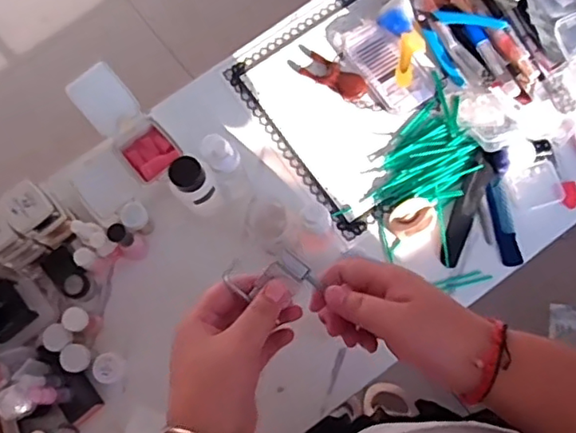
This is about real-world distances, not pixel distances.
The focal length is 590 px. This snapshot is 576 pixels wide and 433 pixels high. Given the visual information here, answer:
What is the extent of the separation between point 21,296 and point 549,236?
24.29 inches

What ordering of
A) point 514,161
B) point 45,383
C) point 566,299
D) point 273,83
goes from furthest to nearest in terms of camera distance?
point 566,299, point 273,83, point 514,161, point 45,383

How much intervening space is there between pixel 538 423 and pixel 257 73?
557mm

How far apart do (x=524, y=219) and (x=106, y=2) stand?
1465mm

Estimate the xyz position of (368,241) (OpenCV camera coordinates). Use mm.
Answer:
(98, 30, 716)

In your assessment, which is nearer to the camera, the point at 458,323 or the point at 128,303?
the point at 458,323

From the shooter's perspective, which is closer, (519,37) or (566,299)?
(519,37)

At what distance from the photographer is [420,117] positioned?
749mm

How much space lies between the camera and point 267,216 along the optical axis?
63.4 centimetres

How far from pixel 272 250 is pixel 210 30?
1005 mm

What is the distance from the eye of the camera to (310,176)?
748 mm

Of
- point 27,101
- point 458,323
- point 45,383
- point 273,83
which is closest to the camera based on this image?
point 458,323

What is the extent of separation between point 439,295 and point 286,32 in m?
0.499

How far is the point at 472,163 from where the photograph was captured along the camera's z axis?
724mm

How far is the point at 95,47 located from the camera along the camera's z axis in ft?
6.003

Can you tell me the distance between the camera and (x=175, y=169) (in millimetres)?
640

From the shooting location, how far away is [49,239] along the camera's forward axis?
71.8cm

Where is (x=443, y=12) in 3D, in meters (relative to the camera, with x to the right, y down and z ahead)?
(0.202, -0.264, 0.769)

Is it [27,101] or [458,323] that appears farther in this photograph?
[27,101]

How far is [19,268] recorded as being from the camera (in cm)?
71.9

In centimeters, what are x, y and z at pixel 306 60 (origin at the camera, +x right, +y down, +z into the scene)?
(2.5, -20.8, 79.0)

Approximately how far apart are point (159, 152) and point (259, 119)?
0.136 metres

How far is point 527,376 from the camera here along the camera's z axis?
38.5 centimetres
